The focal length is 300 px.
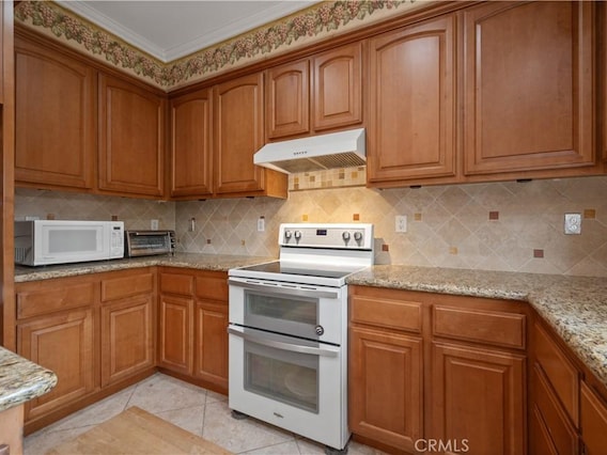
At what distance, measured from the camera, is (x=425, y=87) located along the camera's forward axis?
1672 millimetres

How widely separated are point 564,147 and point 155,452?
2038 millimetres

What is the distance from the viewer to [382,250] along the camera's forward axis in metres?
2.08

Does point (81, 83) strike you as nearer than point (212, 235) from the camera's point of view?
Yes

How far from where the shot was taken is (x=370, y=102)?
6.01 feet

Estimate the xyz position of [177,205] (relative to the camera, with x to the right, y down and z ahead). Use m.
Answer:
(-1.26, -0.22, 3.12)

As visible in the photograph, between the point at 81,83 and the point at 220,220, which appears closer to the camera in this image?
the point at 81,83

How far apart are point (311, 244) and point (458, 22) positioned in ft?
5.11

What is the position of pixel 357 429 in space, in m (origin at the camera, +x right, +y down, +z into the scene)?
(0.28, 1.05, 1.57)

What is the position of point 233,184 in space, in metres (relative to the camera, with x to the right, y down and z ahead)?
(-0.54, -0.33, 2.39)

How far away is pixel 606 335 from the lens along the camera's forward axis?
75 centimetres

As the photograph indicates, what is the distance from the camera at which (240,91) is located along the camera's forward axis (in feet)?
7.66

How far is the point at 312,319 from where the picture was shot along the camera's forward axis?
5.34 ft

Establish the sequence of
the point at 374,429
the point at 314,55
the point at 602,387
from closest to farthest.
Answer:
the point at 602,387, the point at 374,429, the point at 314,55

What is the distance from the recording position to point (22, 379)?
552 mm

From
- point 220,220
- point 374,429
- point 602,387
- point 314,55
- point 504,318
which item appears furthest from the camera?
point 220,220

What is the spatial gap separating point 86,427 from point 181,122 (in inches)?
88.4

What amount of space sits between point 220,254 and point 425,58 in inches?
85.7

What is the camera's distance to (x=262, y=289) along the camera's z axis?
5.74 feet

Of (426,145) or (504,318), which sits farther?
(426,145)

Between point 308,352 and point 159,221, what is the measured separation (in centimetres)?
211

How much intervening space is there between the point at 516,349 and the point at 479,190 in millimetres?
940

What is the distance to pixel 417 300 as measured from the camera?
1425 millimetres
